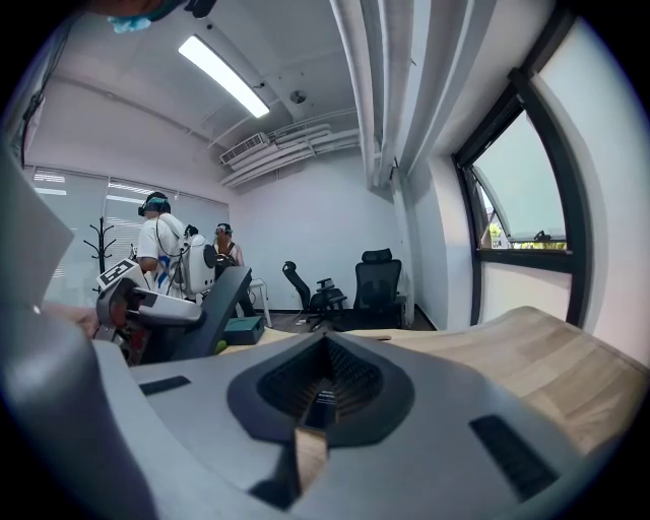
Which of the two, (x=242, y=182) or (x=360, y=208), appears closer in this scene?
(x=360, y=208)

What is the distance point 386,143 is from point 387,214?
3.690 feet

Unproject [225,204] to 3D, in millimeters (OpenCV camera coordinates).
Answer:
(-1960, -1064, 2666)

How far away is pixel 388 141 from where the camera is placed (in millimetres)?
1079

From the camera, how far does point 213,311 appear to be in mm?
149

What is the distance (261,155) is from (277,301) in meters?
2.51

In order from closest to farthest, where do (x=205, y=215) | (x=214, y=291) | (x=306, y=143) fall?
(x=214, y=291) < (x=306, y=143) < (x=205, y=215)

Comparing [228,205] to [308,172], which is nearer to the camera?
[308,172]

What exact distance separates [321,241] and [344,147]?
1502 millimetres

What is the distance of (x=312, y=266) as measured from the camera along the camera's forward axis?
8.097 feet

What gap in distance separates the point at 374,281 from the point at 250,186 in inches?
115.08

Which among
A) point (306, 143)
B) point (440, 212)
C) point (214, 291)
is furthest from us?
point (306, 143)

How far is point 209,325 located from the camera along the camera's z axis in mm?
136

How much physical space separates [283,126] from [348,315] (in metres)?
2.99

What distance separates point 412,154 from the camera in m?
1.30

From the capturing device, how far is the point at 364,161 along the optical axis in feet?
4.84

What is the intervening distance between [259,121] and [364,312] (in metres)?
3.11

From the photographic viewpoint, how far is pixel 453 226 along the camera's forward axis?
1.00 metres

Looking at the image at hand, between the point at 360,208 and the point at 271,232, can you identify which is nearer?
the point at 360,208

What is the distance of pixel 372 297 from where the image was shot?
57.76 inches

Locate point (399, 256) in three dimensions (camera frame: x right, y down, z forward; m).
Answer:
(1.093, -0.020, 2.087)

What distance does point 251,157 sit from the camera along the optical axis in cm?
209.3

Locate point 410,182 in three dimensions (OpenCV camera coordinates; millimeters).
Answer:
(1067, -932, 1630)
